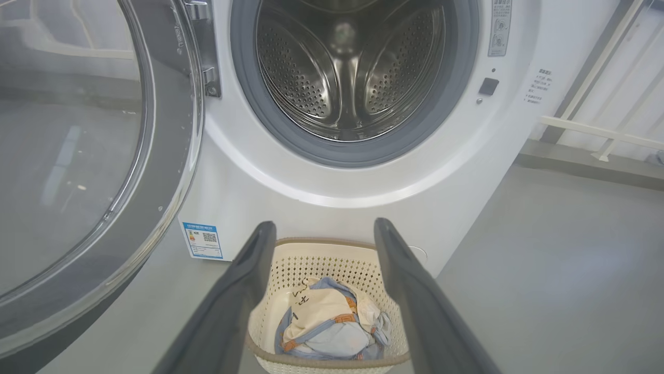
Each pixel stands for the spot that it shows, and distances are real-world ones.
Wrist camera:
* **straight-line distance the point at 603,123 to the point at 268,311:** 174.1 centimeters
* **z offset the point at 603,123 from the point at 460,329:** 115.6 centimeters
* **which farther the point at 503,229 or the point at 471,90:** The point at 503,229
* **spatial distance the point at 471,90 to the point at 503,229:** 63.8 centimeters
